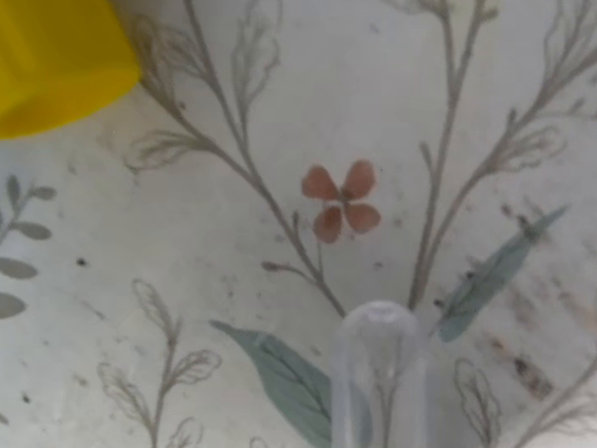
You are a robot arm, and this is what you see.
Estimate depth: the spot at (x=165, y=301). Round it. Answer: 4 inches.
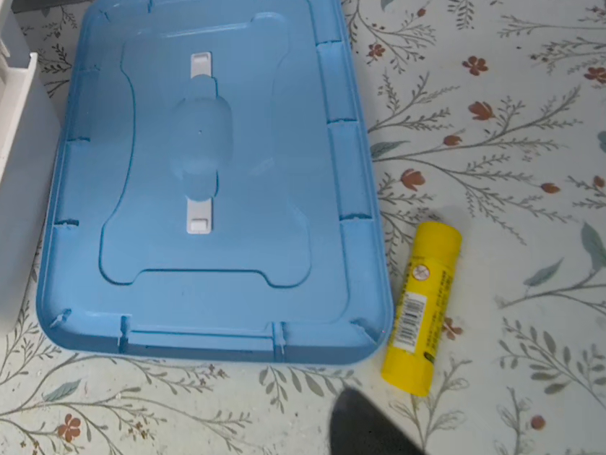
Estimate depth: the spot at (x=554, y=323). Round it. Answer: 15 inches.
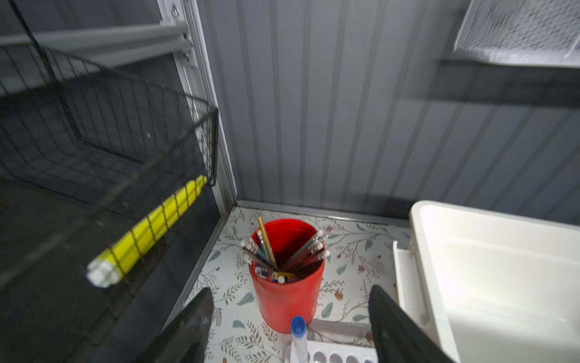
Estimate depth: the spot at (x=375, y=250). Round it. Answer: 18 inches.
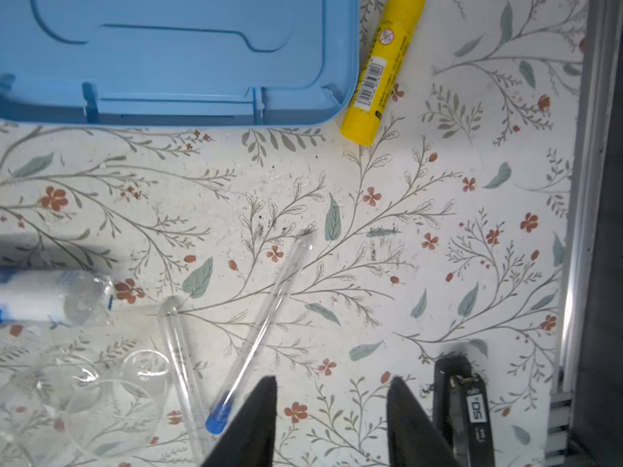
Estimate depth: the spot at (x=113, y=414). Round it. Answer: 9 inches.
